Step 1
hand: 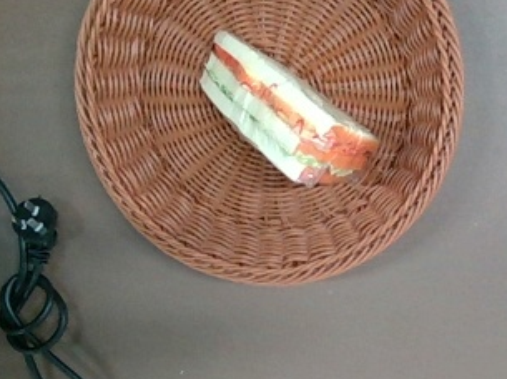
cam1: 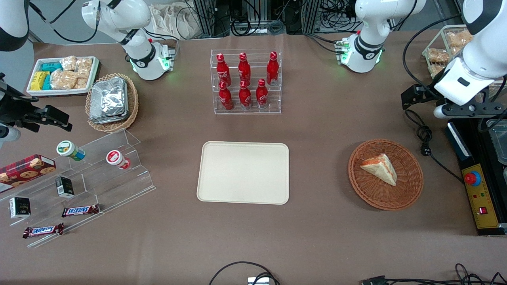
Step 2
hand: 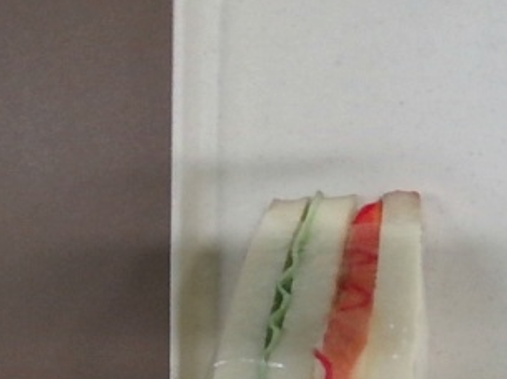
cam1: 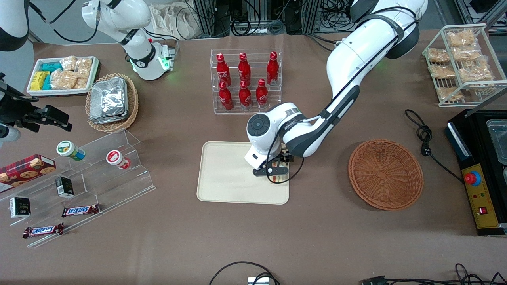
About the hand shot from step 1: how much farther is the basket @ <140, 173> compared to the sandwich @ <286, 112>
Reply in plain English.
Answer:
The basket @ <140, 173> sits 10 cm further back.
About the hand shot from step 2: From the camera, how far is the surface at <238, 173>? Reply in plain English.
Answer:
The camera is 21 cm from the surface at <238, 173>.
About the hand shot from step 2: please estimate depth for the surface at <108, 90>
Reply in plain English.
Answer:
Looks like 22 cm.
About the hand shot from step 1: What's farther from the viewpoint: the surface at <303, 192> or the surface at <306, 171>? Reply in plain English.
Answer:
That's the surface at <303, 192>.
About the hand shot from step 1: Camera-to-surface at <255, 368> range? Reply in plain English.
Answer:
59 cm, roughly.
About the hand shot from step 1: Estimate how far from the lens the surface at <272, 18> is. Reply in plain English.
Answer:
About 53 cm.
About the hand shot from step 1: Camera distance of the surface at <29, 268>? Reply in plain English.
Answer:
The depth is 59 cm.
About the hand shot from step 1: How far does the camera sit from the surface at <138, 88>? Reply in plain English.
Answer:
Approximately 56 cm.
